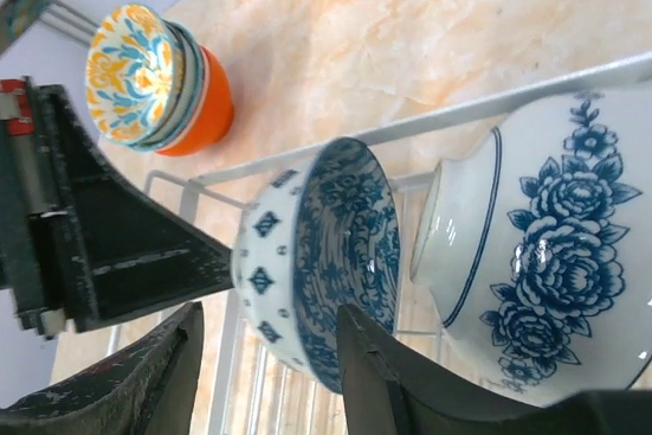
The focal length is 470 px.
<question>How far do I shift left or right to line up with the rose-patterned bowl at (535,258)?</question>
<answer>72 mm right</answer>
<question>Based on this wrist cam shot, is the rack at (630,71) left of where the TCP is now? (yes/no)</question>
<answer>No</answer>
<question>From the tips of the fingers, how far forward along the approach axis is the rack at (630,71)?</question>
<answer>Around 46 mm</answer>
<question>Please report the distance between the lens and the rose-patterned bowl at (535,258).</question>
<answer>Around 124 mm</answer>
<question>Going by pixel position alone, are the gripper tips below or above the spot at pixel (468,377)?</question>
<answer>Above</answer>
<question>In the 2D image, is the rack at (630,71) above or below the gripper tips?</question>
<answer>Above</answer>
